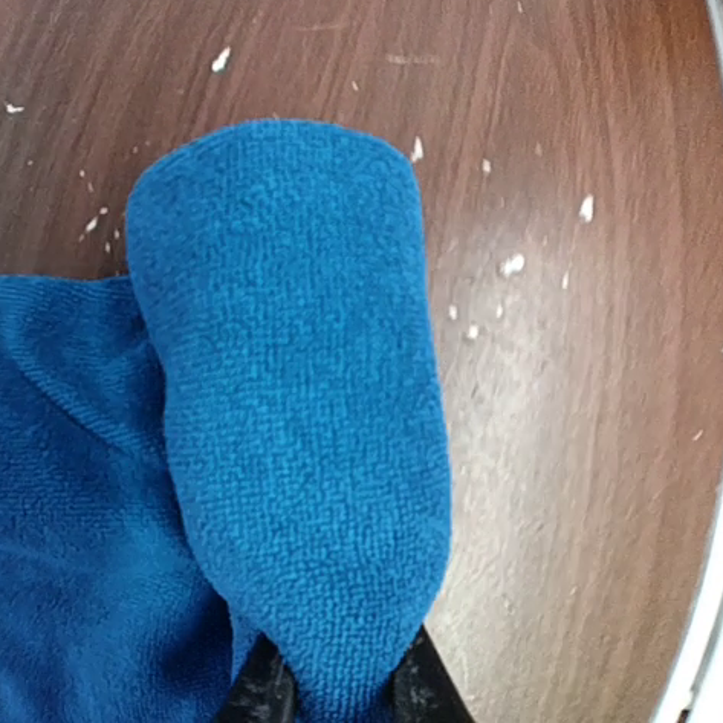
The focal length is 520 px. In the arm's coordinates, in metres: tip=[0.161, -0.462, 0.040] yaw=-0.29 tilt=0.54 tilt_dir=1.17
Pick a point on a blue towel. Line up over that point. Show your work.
Blue towel: pixel (182, 459)
Where the gripper would land: (343, 638)
Error right in the image ≈ -0.028 m
Error up in the image ≈ 0.037 m
Image right, in the arm's axes = (cos(yaw), sin(yaw)) = (cos(-0.29), sin(-0.29)) = (0.958, -0.286)
Image up, in the arm's axes = (-sin(yaw), cos(yaw)) = (0.286, 0.958)
Move = error right * image right + error up * image up = -0.028 * (0.958, -0.286) + 0.037 * (0.286, 0.958) = (-0.016, 0.043) m
Target = tip + move = (0.161, -0.462) + (-0.016, 0.043) = (0.145, -0.419) m
Length of the move = sqrt((-0.016)^2 + 0.043^2) = 0.046 m
Lined up before moving (within 0.02 m)? 0.046 >= 0.02, so no
